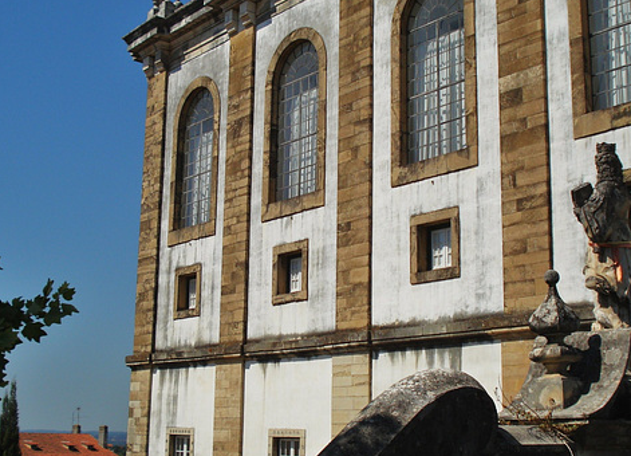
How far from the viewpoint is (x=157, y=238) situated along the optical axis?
928 inches

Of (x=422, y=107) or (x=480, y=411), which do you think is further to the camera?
(x=422, y=107)

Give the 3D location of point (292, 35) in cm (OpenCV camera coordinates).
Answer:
(-51, -429, 2041)

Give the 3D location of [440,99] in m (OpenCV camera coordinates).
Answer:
(2.30, -2.36, 16.90)

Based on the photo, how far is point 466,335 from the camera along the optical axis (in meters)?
15.2

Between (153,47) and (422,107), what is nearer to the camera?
(422,107)

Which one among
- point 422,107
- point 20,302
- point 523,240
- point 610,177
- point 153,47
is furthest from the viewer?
point 153,47

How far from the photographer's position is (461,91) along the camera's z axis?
16505 mm

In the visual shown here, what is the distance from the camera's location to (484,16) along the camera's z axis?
53.0 feet

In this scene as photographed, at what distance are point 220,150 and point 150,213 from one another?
10.3ft

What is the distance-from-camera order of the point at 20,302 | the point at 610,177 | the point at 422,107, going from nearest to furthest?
the point at 20,302 → the point at 610,177 → the point at 422,107

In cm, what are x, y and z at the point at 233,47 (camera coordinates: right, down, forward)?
(-199, -438, 2226)

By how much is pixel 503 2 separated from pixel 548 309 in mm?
10189

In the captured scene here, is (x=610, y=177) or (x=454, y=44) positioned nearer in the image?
(x=610, y=177)

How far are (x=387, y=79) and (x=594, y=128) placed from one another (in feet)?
16.2

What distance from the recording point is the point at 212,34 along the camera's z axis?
916 inches

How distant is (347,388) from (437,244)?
126 inches

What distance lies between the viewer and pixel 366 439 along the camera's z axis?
14.7ft

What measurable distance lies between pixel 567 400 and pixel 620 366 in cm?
51

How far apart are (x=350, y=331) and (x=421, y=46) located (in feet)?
18.5

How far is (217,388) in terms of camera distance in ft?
67.1

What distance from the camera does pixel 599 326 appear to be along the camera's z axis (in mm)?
7316

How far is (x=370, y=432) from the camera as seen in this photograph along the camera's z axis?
4525 mm
